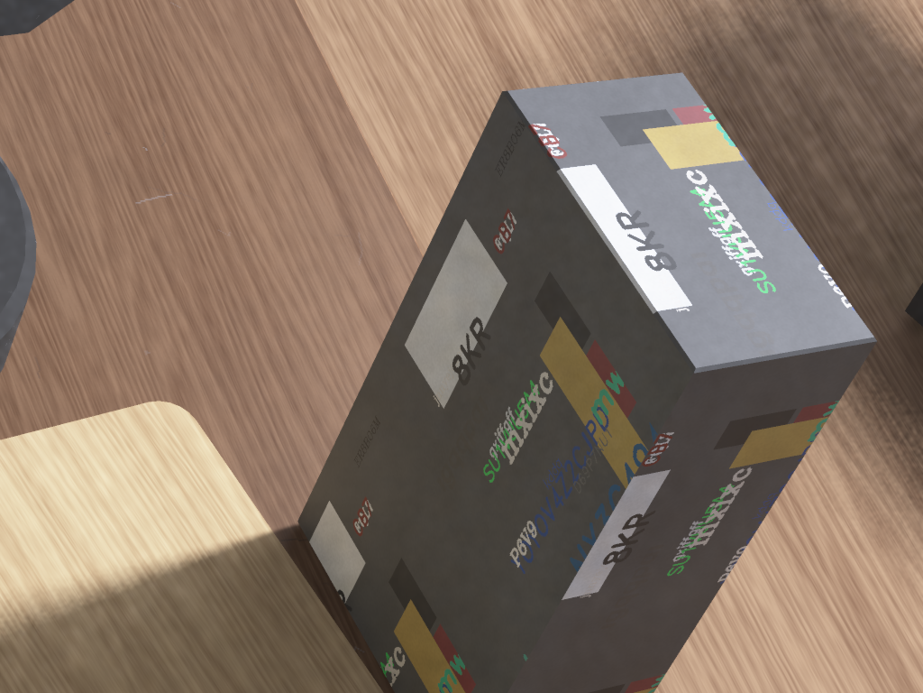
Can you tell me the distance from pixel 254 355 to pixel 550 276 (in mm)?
180

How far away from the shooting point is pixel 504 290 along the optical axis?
756mm

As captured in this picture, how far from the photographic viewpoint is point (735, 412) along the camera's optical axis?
722mm

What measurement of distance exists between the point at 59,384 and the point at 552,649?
0.581 ft

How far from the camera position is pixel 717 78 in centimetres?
257.1

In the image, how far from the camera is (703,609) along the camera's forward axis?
797 mm

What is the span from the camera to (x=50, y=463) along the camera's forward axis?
0.839 meters

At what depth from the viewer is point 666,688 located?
206.0 centimetres

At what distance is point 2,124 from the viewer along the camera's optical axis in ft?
3.047

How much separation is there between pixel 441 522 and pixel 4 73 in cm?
24.3

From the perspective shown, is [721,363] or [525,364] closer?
[721,363]

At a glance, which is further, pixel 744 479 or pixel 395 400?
pixel 395 400

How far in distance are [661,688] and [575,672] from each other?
1.283m

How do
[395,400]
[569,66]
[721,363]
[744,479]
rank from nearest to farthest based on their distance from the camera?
[721,363], [744,479], [395,400], [569,66]

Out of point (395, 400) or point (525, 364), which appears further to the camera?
point (395, 400)

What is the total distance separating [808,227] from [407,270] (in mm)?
1555

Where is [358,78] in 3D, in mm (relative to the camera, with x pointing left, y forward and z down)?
(82, 2401, -212)

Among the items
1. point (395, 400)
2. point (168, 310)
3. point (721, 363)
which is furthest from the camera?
point (168, 310)

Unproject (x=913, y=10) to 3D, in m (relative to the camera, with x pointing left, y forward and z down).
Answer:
(-0.411, 2.748, -0.305)

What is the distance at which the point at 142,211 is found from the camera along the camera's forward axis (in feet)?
3.030

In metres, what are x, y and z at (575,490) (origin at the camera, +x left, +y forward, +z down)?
(-0.028, 0.742, 0.035)

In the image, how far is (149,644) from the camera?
0.807m

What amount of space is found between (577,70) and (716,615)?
573mm
